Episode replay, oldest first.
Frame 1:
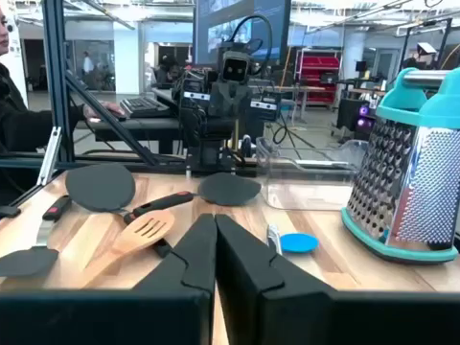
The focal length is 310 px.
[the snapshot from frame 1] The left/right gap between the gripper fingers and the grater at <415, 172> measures 283 mm to the right.
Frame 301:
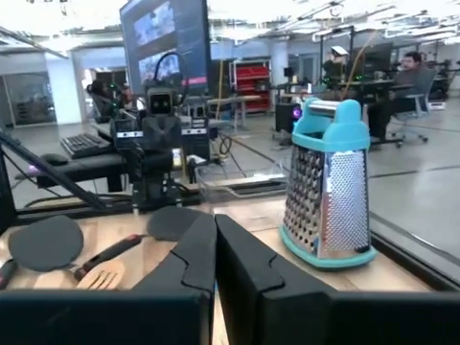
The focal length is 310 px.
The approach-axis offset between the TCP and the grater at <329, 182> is 324 mm.
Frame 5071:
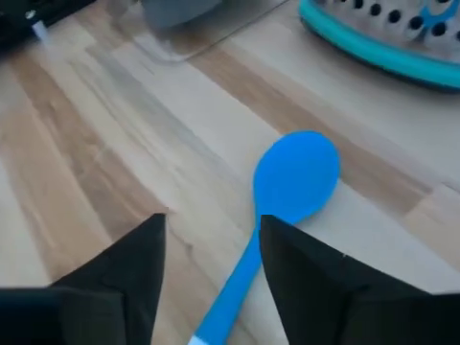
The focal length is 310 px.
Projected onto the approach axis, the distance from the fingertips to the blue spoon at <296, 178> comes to 70 mm.
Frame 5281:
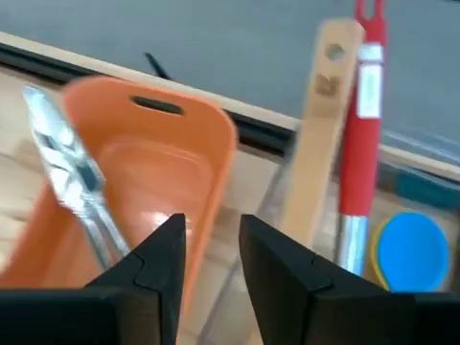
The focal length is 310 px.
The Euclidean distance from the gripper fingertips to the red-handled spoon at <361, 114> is 122 mm.
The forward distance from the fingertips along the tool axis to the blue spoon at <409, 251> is 110 mm.
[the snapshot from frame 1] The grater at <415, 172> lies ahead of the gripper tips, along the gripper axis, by 277 mm.
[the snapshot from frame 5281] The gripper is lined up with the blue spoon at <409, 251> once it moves 165 mm to the right and 86 mm down.
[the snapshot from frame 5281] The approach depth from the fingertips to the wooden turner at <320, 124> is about 82 mm.
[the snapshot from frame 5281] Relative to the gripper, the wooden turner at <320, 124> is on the right.
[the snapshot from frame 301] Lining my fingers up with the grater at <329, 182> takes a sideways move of 197 mm to the right.
